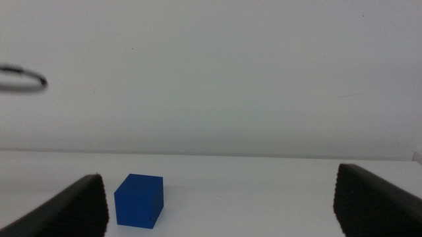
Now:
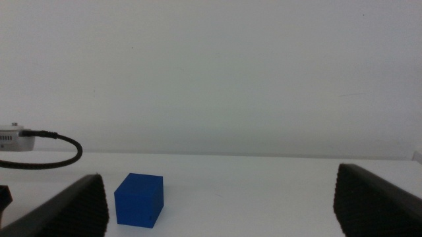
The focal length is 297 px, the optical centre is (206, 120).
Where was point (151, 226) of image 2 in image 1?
[151, 227]
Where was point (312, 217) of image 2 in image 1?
[312, 218]
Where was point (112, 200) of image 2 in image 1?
[112, 200]
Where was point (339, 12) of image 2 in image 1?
[338, 13]
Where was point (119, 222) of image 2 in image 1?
[118, 223]
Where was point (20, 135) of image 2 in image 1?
moved
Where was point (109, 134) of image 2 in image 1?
[108, 135]
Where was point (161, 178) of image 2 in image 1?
[161, 178]
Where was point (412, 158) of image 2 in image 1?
[412, 159]
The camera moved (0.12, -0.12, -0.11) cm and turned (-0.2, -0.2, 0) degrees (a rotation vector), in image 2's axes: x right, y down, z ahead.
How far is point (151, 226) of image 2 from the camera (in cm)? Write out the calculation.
Match in image 1: (151, 227)
Lens distortion: small
Without the rotation = (151, 227) rotated by (0.2, 0.2, 0) degrees = (152, 226)
Parallax in x = 152 - 151 = 1 px, too small to triangulate
Depth by eye: about 40.1 cm
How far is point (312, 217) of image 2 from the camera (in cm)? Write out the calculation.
Match in image 1: (312, 218)
Lens distortion: small
Without the rotation = (312, 218) rotated by (0.2, 0.2, 0) degrees = (313, 217)
Parallax in x = 313 - 312 = 1 px, too small to triangulate
Depth by eye: about 44.0 cm
